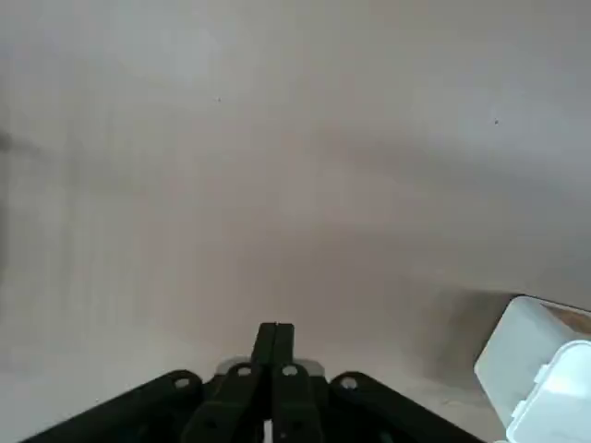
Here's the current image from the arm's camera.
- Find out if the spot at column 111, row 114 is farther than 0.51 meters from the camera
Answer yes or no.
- No.
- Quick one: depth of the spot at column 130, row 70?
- The spot at column 130, row 70 has a depth from the camera of 0.373 meters.
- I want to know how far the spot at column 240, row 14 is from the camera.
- The distance between the lens and the spot at column 240, row 14 is 0.355 meters.
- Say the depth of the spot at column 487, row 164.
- The camera depth at the spot at column 487, row 164 is 0.403 meters.
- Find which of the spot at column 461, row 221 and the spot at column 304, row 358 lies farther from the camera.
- Between the spot at column 461, row 221 and the spot at column 304, row 358, the more distant from the lens is the spot at column 304, row 358.
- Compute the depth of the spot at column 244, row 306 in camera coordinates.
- From the lens, the spot at column 244, row 306 is about 0.469 meters away.
